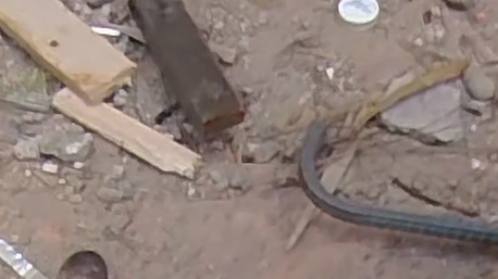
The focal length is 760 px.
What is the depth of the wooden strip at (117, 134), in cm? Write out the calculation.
Opposite edges: (55, 93), (196, 172)
Physical size ≈ 14.7 cm
Size in pixels = √((196 - 55)² + (172 - 93)²) = 162 px
Depth = focal length · physical size / size in pixels = 760 · 14.7 / 162 = 69.0 cm
